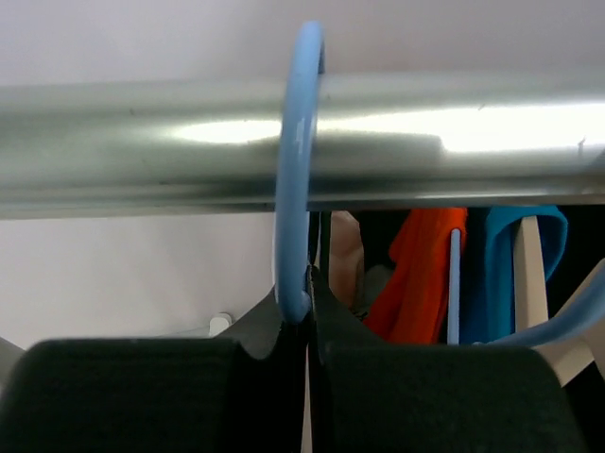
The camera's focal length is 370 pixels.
Estimate the camera's range to the rail at [501, 142].
about 7.6 cm
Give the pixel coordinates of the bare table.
The camera can't see the bare table from here.
